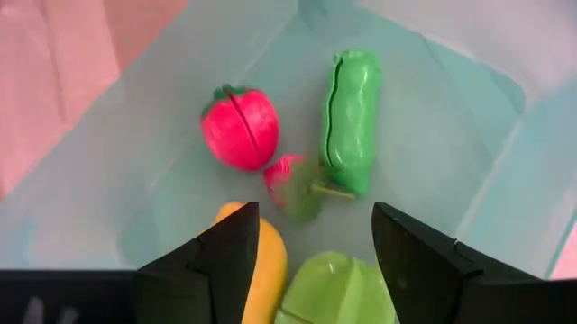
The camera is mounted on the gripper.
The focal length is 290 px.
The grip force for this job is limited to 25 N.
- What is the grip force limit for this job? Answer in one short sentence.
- The grip force limit is 25 N.
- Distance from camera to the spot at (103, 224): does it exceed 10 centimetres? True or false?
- True
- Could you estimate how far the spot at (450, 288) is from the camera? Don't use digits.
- Six centimetres
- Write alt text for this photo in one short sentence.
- Two black gripper fingers reach over a pale, see-through bin holding colourful items that look like toy fruit and vegetables.
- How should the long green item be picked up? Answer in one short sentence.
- Grip it gently across its narrow sides near the middle, keeping clear of the item touching its lower end.
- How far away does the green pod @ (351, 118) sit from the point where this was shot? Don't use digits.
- Sixteen centimetres
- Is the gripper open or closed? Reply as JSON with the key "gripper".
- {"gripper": "open"}
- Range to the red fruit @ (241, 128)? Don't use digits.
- Fifteen centimetres
